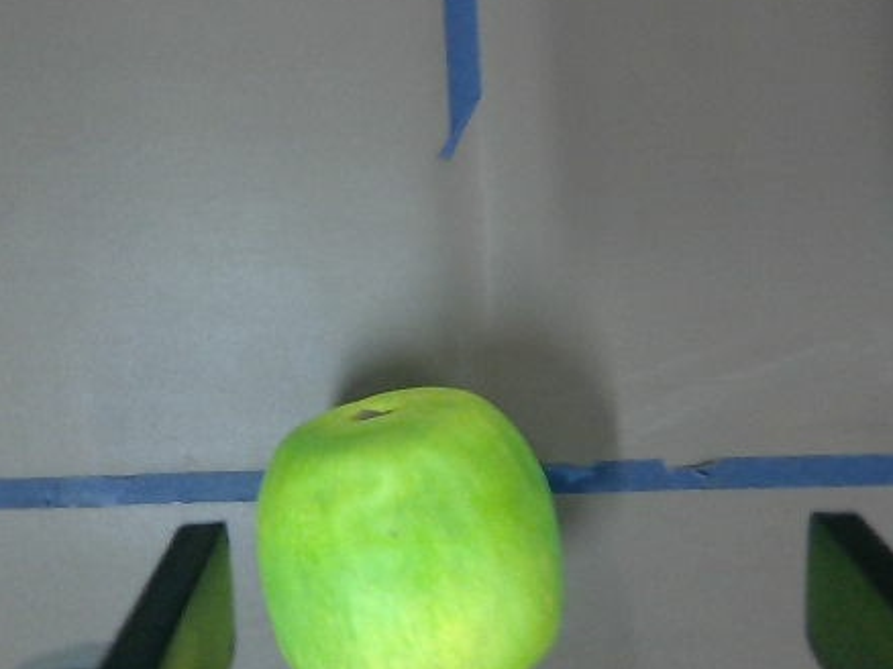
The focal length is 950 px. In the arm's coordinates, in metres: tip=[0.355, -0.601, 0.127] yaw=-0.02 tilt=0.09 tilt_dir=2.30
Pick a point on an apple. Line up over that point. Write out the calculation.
Apple: at (408, 535)
Spot straight below the gripper: (513, 375)
Gap right in the image: about -0.026 m
Gap up in the image: about -0.029 m
Image right, in the arm's axes = (cos(yaw), sin(yaw)) = (cos(-0.02), sin(-0.02)) = (1.000, -0.020)
Image up, in the arm's axes = (-sin(yaw), cos(yaw)) = (0.020, 1.000)
Move = gap right * image right + gap up * image up = -0.026 * (1.000, -0.020) + (-0.029) * (0.020, 1.000) = (-0.027, -0.028) m
New position = tip + move = (0.355, -0.601) + (-0.027, -0.028) = (0.328, -0.629) m
Distance to move = sqrt((-0.027)^2 + (-0.028)^2) = 0.039 m
Lined up before the move (within 0.02 m)? 0.039 >= 0.02, so no
